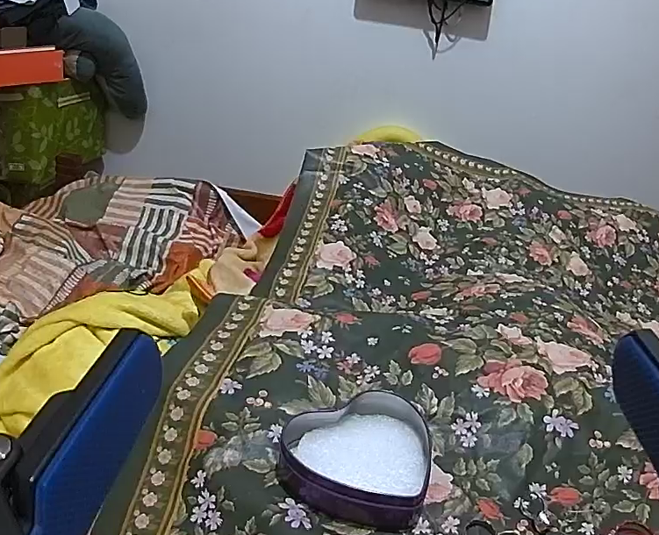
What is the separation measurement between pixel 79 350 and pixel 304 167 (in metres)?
0.488

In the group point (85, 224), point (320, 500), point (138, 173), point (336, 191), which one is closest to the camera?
point (320, 500)

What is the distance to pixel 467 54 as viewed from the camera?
4.926 ft

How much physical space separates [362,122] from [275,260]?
1.029 metres

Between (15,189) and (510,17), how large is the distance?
1603mm

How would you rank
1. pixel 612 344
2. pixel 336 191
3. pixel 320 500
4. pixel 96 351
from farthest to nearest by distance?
1. pixel 336 191
2. pixel 612 344
3. pixel 96 351
4. pixel 320 500

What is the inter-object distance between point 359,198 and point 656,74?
4.129 ft

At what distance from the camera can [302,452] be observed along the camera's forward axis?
33.7 centimetres

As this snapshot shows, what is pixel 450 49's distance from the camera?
1.504 m

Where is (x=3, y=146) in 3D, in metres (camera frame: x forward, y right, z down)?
(1.378, -0.990, -0.315)

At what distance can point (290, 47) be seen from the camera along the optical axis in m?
1.578

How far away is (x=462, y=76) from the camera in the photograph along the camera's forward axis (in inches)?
60.39

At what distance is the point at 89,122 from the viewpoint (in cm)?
161.9

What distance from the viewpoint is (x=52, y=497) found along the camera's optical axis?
0.074 metres

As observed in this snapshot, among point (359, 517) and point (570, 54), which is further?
point (570, 54)

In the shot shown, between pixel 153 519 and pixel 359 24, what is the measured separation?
151.2cm

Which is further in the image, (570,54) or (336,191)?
(570,54)

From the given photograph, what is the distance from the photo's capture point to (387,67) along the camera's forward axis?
1.560m

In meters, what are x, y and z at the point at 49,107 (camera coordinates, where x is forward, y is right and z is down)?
(1.392, -0.841, -0.435)

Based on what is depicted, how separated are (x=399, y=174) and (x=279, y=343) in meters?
0.511

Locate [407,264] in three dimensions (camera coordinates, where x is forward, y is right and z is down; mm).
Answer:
(773, 112, -4)

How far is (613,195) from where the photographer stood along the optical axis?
161.0 cm

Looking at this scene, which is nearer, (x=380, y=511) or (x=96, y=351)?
(x=380, y=511)
